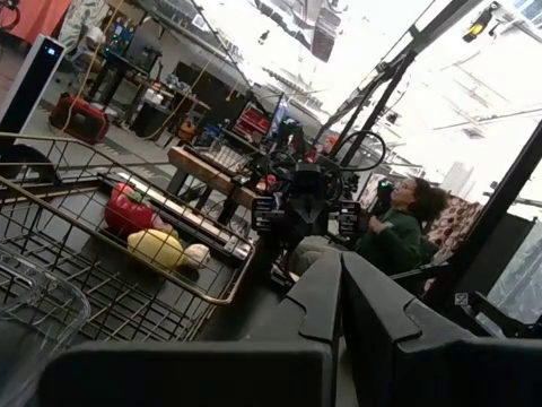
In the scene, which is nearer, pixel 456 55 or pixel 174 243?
pixel 174 243

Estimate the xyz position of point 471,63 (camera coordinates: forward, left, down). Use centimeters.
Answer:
(360.1, -208.7, -145.5)

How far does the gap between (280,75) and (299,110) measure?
1.715 feet

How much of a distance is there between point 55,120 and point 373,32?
3.645 m

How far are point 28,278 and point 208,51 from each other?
198.01 inches

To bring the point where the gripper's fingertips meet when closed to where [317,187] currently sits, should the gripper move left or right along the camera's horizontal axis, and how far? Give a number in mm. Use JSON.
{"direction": "right", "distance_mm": 59}

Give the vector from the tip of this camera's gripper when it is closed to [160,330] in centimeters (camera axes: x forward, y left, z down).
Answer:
(33.9, 15.1, 13.1)

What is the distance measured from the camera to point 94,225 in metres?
0.609

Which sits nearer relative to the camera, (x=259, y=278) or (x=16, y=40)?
(x=259, y=278)

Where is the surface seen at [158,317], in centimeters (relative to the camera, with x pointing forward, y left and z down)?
(47.0, 13.9, 14.2)

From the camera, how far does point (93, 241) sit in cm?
56.1

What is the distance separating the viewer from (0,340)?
33.0 centimetres

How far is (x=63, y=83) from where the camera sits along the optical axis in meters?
4.485

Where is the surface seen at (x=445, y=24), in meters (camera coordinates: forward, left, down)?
(2.281, -1.142, -1.174)

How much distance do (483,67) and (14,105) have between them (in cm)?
407.1

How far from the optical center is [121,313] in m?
0.435

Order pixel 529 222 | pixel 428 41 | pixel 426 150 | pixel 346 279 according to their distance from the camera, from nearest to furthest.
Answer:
1. pixel 346 279
2. pixel 428 41
3. pixel 529 222
4. pixel 426 150

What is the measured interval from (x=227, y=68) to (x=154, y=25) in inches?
41.42

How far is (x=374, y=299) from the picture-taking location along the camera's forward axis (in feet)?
0.237

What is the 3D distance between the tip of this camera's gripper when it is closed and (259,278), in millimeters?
676

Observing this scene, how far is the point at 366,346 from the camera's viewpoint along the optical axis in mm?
74

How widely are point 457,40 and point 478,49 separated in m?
0.225

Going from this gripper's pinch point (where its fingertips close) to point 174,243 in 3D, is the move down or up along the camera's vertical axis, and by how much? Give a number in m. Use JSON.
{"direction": "down", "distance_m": 0.041}

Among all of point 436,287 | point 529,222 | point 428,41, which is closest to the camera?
point 436,287

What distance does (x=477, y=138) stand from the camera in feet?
14.150

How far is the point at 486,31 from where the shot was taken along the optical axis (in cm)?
312.9

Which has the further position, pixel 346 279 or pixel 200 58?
pixel 200 58
